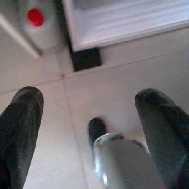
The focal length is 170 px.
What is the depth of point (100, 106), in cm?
64.2
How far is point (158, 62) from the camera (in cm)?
64.6
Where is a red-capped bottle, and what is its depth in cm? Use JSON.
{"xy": [35, 18], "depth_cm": 42.0}
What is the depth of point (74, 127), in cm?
64.1
